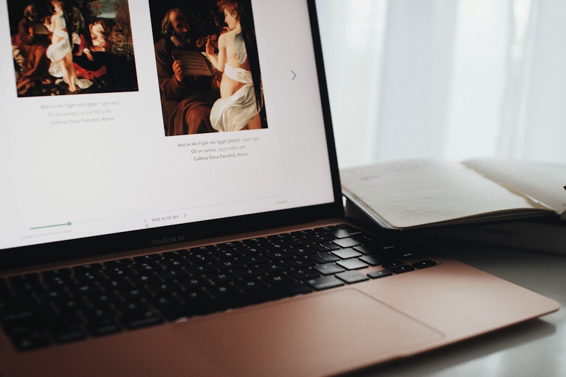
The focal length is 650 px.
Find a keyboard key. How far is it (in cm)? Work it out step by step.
Position in the image: (324, 282)
Endpoints: (305, 282), (343, 282)
Size in pixels = 343 − 305 = 38 px
Physical size ≈ 2.4 cm
Distance = focal length × physical size ÷ size in pixels = 650 × 2.4 ÷ 38 = 41.1 cm
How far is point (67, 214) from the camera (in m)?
0.438
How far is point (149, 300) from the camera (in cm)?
37.3
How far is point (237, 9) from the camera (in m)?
0.507
